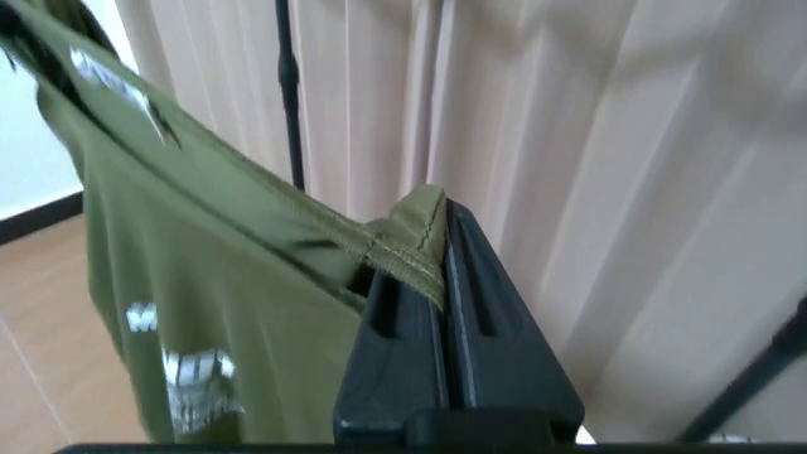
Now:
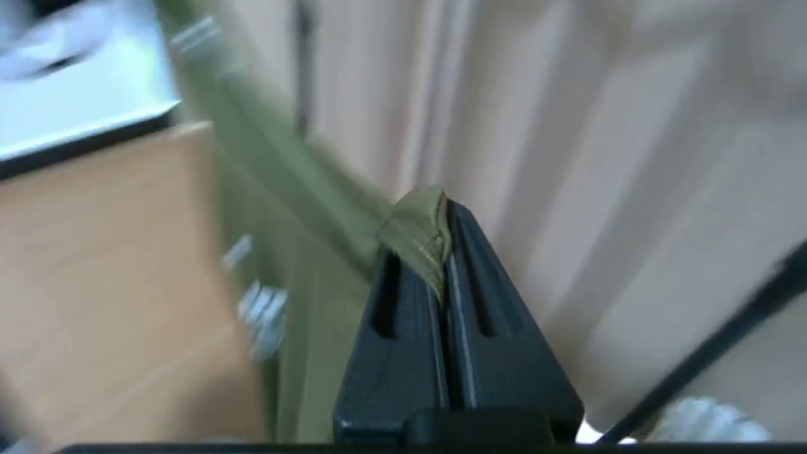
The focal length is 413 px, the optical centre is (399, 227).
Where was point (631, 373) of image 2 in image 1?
[655, 399]
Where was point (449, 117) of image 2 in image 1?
[443, 152]
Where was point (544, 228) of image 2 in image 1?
[549, 256]
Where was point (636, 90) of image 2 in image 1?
[629, 114]
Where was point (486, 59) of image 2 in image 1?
[474, 94]
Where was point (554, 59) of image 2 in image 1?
[543, 90]
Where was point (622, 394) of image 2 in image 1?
[649, 421]
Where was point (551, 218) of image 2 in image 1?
[556, 246]
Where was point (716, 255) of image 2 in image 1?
[732, 274]
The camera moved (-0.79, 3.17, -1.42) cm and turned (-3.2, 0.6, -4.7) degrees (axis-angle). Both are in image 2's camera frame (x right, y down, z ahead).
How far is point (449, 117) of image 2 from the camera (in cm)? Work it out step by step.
Same point in image 1: (443, 152)
Lens distortion: small
With the camera's turn undone = (443, 152) rotated by (3.2, -0.6, 4.7) degrees = (446, 132)
Parallax in y = 132 - 117 = 15 px
Pixels from centre = 132 - 227 = -95 px
Depth = (focal length * move down - pixels from centre * move ahead) / parallax = (413 * 3.17 - (-95) * (-1.42)) / 15 = (1309.21 - 134.9) / 15 = 1174.31 / 15 = 78.3 cm
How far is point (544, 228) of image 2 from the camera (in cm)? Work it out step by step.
Same point in image 1: (549, 256)
Lens distortion: small
With the camera's turn undone = (549, 256) rotated by (3.2, -0.6, 4.7) degrees = (542, 245)
Parallax in y = 245 - 228 = 17 px
Pixels from centre = 245 - 227 = 18 px
Depth = (focal length * move down - pixels from centre * move ahead) / parallax = (413 * 3.17 - 18 * (-1.42)) / 17 = (1309.21 - (-25.56)) / 17 = 1334.77 / 17 = 78.5 cm
